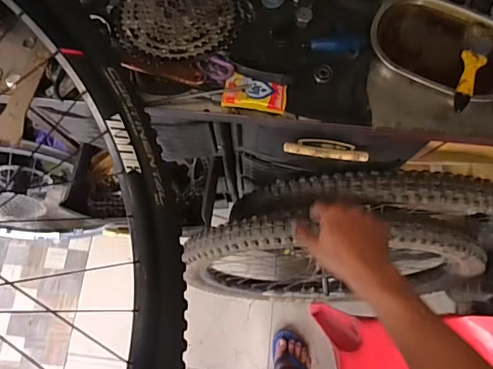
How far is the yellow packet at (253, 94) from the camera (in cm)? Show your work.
Edges: (223, 89), (287, 98)
Physical span ≈ 9.4 cm
Span in pixels = sqrt((287 - 223)^2 + (98 - 89)^2) = 65 px
Focal length ≈ 440 px
Distance from the camera = focal length * physical span / span in pixels = 440 * 9.4 / 65 = 63.6 cm
